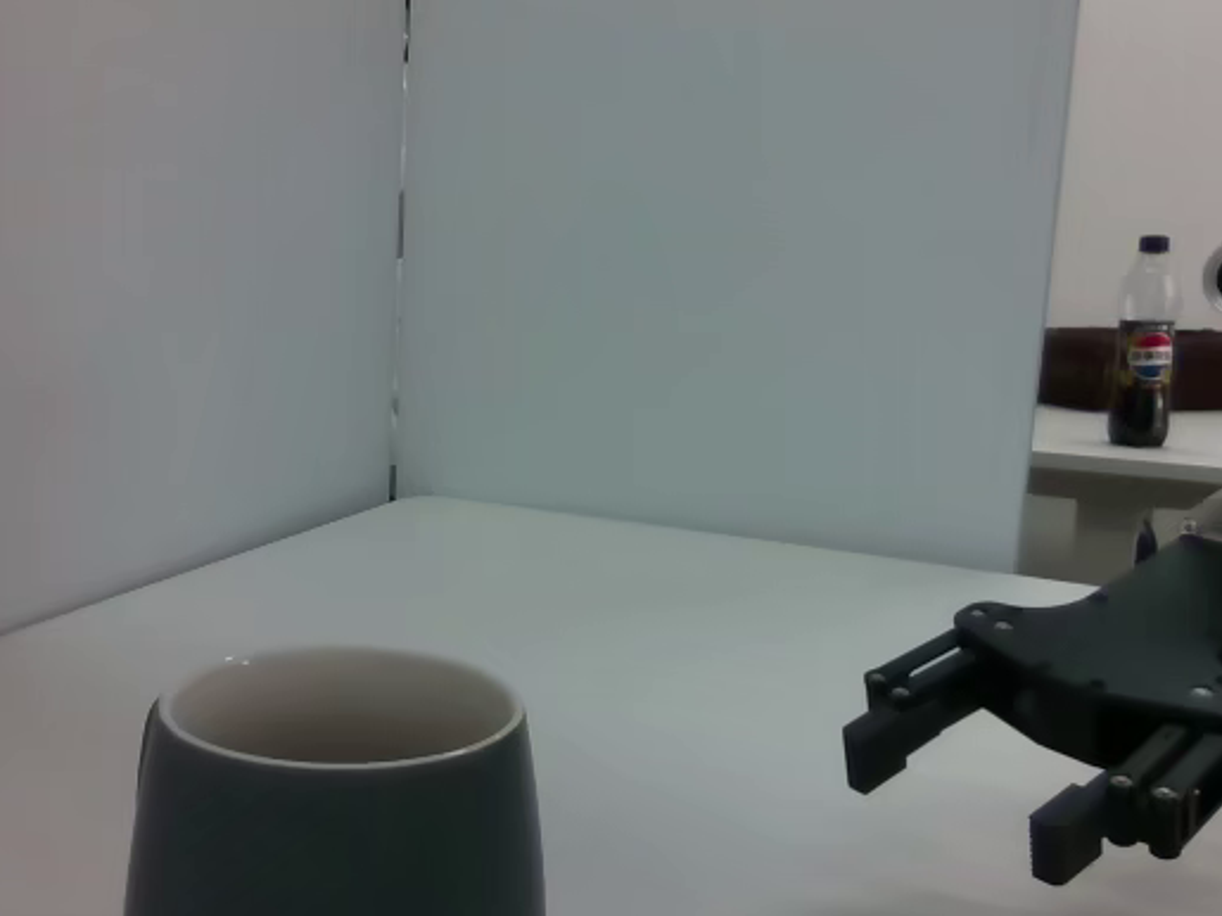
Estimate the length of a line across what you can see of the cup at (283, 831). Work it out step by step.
Physical span ≈ 8.5 cm
Edges: (136, 831), (537, 831)
Span in the image = 537 - 136 = 401 px
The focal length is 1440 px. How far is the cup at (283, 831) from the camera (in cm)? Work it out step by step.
Depth = focal length · physical span / span in the image = 1440 · 8.5 / 401 = 30.5 cm
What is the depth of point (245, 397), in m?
0.805
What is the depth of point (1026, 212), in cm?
80.1
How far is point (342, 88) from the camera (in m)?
0.860
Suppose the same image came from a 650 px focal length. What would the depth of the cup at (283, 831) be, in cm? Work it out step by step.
Depth = focal length · physical span / span in the image = 650 · 8.5 / 401 = 13.8 cm
